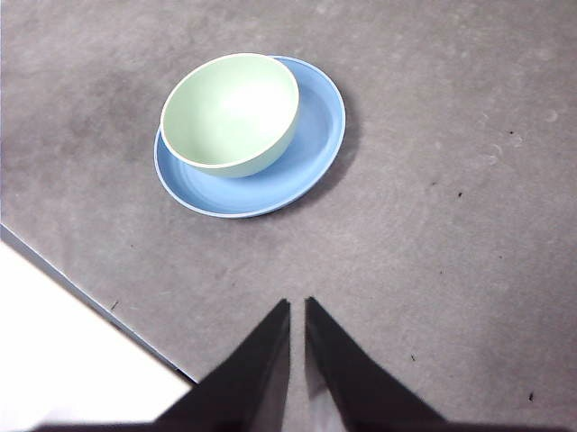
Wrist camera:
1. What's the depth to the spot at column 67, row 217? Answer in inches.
17.2 inches
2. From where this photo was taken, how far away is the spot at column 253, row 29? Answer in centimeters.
51.9 centimeters
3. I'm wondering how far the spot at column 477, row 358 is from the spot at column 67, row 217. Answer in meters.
0.415 meters
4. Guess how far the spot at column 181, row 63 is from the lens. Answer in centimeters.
51.4 centimeters
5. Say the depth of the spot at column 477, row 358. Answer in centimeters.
30.2 centimeters
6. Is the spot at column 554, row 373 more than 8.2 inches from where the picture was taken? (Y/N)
Y
